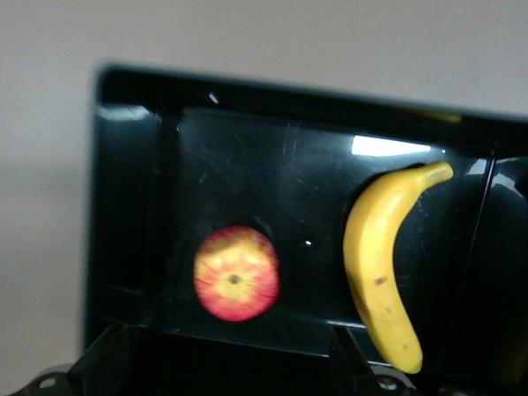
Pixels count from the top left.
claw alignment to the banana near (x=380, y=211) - 0.114 metres to the right and 0.056 metres up
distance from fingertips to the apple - 0.094 metres
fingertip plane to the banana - 0.115 metres
